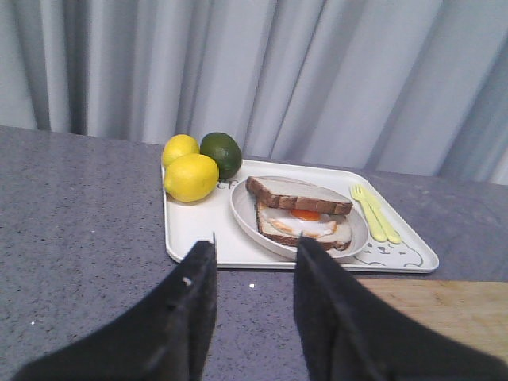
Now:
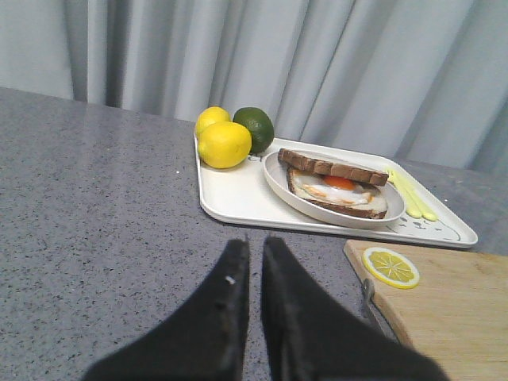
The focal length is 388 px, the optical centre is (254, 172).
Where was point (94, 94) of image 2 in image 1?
[57, 121]
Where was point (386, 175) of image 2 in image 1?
[351, 203]
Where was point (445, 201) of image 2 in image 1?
[411, 218]
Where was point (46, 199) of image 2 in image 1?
[8, 257]
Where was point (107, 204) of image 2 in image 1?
[71, 257]
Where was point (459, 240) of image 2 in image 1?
[421, 264]
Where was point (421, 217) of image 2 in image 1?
[386, 240]
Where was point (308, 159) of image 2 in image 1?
[273, 196]
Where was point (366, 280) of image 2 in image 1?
hidden
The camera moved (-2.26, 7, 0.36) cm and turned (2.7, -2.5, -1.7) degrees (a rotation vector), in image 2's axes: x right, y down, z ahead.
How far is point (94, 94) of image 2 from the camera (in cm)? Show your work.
In image 1: (57, 121)
Lens distortion: small
Corrected for the turn = (57, 121) rotated by (-2.7, 2.5, 1.7) degrees = (80, 135)
Shift in y = 135 - 94 = 41 px
Pixels from centre = 135 - 172 = -37 px
Depth = (focal length * move down - pixels from centre * move ahead) / shift = (388 * 7 - (-37) * 0.36) / 41 = (2716 - (-13.32)) / 41 = 2729.32 / 41 = 66.6 cm
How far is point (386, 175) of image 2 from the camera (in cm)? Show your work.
In image 1: (351, 203)
Lens distortion: small
Corrected for the turn = (351, 203) rotated by (-2.7, 2.5, 1.7) degrees = (368, 225)
Shift in y = 225 - 175 = 50 px
Pixels from centre = 225 - 172 = 53 px
Depth = (focal length * move down - pixels from centre * move ahead) / shift = (388 * 7 - 53 * 0.36) / 50 = (2716 - 19.08) / 50 = 2696.92 / 50 = 53.9 cm
